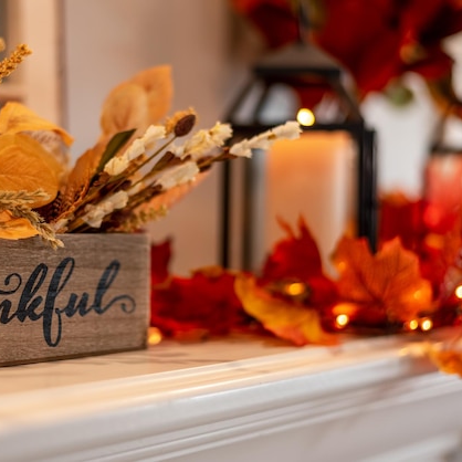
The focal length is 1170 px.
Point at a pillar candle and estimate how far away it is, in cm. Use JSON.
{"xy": [312, 188], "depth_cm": 118.3}
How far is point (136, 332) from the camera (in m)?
0.851
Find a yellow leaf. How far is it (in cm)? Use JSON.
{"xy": [281, 315], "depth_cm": 92.0}
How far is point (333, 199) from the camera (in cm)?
120.2
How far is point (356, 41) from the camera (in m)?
1.245
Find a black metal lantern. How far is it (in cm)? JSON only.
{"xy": [256, 121], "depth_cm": 113.4}
